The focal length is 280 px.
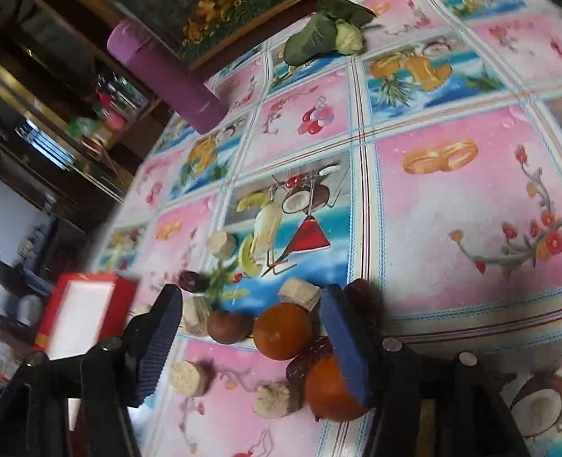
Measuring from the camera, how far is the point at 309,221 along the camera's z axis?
19.5 centimetres

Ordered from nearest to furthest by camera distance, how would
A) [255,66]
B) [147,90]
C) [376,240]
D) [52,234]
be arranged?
[376,240]
[255,66]
[147,90]
[52,234]

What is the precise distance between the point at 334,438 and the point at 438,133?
19.5 centimetres

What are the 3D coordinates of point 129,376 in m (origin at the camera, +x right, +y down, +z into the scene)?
(-0.042, 0.043, 0.063)

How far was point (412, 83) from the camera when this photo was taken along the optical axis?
0.203 m

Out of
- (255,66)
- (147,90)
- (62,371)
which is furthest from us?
(147,90)

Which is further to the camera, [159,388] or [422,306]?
[159,388]

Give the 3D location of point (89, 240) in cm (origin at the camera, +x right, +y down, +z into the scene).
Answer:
(-262.7, 18.5, 317.5)

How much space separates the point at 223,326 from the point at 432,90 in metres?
0.238

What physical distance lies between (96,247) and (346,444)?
368.1 centimetres

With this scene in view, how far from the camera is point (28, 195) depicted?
3.052m

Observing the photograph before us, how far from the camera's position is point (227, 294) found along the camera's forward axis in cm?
20.3

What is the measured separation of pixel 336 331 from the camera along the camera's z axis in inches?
3.76

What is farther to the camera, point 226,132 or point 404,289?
point 226,132

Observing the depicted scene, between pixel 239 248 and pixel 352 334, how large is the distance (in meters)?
0.152

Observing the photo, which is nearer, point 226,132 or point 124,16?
point 226,132

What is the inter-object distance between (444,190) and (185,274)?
0.657 ft

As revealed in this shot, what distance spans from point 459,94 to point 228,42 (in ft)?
3.928

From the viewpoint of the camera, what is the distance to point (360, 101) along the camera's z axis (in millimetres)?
231

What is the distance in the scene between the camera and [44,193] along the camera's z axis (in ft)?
10.062

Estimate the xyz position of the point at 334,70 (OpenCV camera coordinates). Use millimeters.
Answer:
(69, -189, 293)

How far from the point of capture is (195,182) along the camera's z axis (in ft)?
1.101

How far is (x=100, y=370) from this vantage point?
0.057 meters
